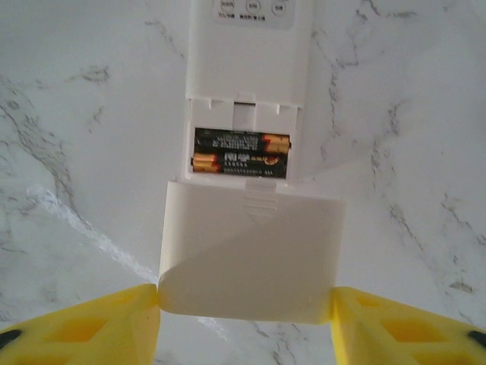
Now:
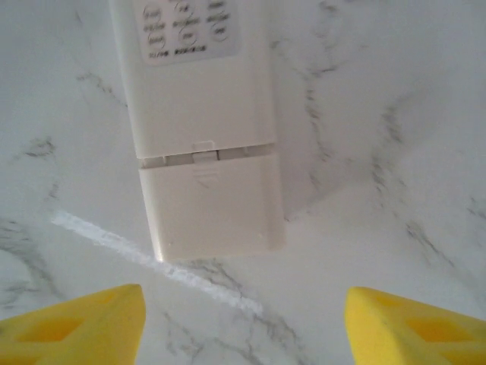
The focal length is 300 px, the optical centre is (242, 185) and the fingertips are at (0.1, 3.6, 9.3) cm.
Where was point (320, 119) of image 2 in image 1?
[338, 102]
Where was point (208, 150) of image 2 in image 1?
[248, 102]
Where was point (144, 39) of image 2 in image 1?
[218, 1]
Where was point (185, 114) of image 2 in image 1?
[237, 67]
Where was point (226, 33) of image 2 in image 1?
[284, 10]
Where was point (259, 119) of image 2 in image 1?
[295, 84]
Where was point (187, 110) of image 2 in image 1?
[239, 65]
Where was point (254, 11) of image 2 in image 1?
[307, 0]
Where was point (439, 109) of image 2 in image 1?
[431, 115]
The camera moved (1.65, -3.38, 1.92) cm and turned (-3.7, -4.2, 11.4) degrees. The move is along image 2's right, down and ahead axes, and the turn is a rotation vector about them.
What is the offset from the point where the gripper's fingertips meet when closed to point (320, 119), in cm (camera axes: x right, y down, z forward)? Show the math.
Match in image 1: (338, 102)
Lens distortion: small
Without the rotation = (338, 102) rotated by (3.7, 4.2, -11.4) degrees = (344, 58)
Disparity in y = 58 - 119 = -61 px
Pixels from centre = 58 - 185 = -127 px
Depth = (focal length * move down - pixels from centre * move ahead) / disparity = (300 * (-3.38) - (-127) * 1.92) / (-61) = (-1014 - (-243.84)) / (-61) = -770.16 / (-61) = 12.6 cm
Right of the camera = (x - centre x) * depth / focal length = (320 - 242) * 12.6 / 300 = 3.3 cm
Down from the camera = (y - centre y) * depth / focal length = (119 - 185) * 12.6 / 300 = -2.8 cm
Offset = (right, down, depth) - fingertips = (3.3, -2.8, 12.6) - (0.1, 3.6, 9.3) = (3.2, -6.4, 3.3) cm
Would closing now pinch that exact spot? no
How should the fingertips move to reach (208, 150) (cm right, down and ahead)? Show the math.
Match in image 1: (248, 102)
Lens distortion: small
Without the rotation = (248, 102) rotated by (3.7, 4.2, -11.4) degrees = (251, 79)
Disparity in y = 79 - 150 = -71 px
Pixels from centre = 79 - 185 = -106 px
Depth = (focal length * move down - pixels from centre * move ahead) / disparity = (300 * (-3.38) - (-106) * 1.92) / (-71) = (-1014 - (-203.52)) / (-71) = -810.48 / (-71) = 11.4 cm
Right of the camera = (x - centre x) * depth / focal length = (208 - 242) * 11.4 / 300 = -1.3 cm
Down from the camera = (y - centre y) * depth / focal length = (150 - 185) * 11.4 / 300 = -1.3 cm
Offset = (right, down, depth) - fingertips = (-1.3, -1.3, 11.4) - (0.1, 3.6, 9.3) = (-1.4, -4.9, 2.1) cm
Would closing now pinch that exact spot? no
